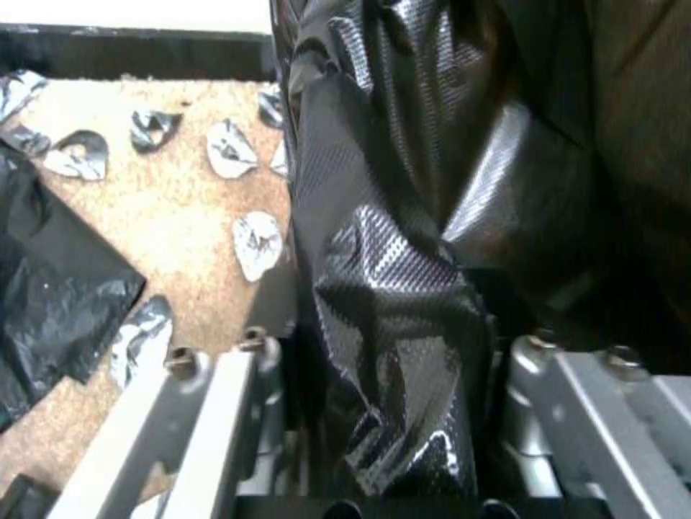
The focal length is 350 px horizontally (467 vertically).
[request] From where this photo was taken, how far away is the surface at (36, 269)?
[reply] 312 millimeters
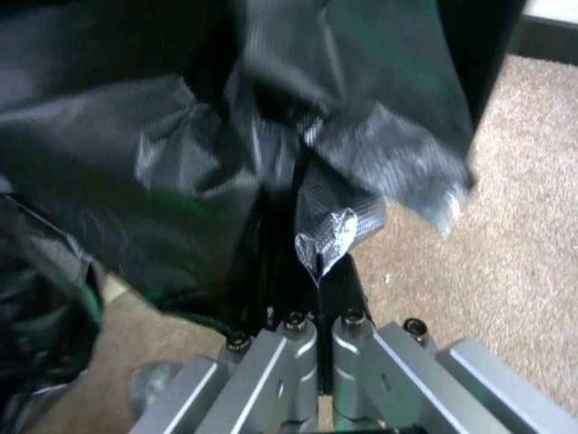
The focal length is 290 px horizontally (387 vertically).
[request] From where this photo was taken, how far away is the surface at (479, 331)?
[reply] 349 millimeters
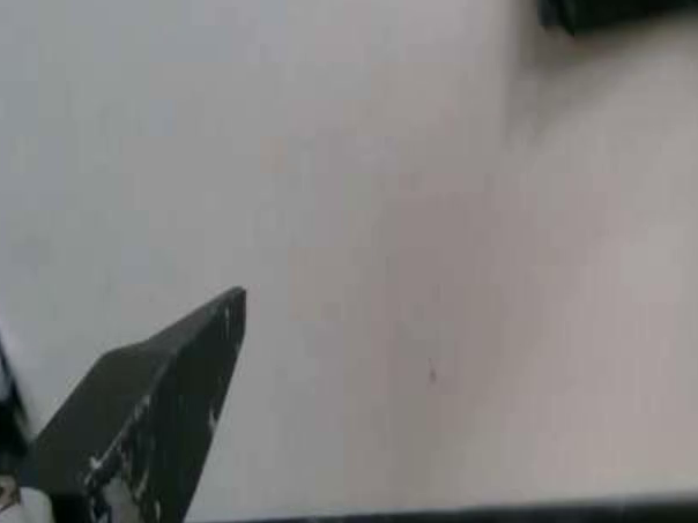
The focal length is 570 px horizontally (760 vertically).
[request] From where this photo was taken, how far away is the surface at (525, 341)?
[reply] 449 millimeters
